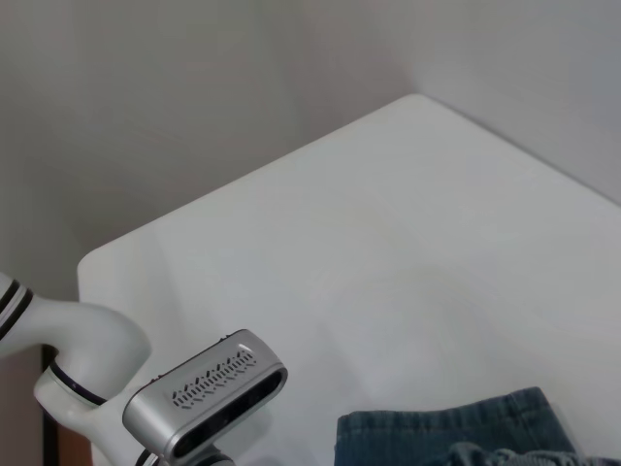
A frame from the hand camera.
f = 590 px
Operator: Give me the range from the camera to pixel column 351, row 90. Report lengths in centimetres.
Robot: That's 100.3cm.
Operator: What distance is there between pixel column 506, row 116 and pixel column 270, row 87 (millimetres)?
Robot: Roughly 457mm.
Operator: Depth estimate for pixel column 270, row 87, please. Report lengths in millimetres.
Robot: Somewhere near 1021mm.
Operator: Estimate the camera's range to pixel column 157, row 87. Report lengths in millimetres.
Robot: Pixel column 157, row 87 sits about 945mm away.
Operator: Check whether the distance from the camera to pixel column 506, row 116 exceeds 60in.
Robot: No.
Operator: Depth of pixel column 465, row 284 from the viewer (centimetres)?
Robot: Maybe 58.1cm.
